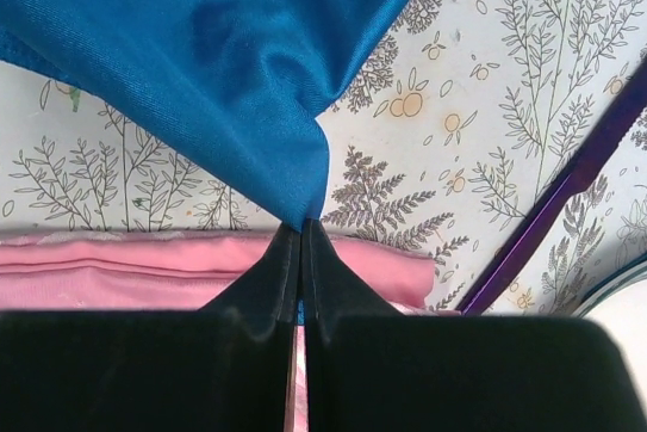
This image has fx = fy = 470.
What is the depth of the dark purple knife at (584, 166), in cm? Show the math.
Real size ~ 1.7 cm
Edges: (572, 157), (596, 176)
Apparent size = sqrt((596 - 572)**2 + (176 - 157)**2) = 31 px
Depth = focal length * real size / apparent size = 470 * 1.7 / 31 = 25.8 cm
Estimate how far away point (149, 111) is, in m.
0.160
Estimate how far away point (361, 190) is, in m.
0.225
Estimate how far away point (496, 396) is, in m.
0.030
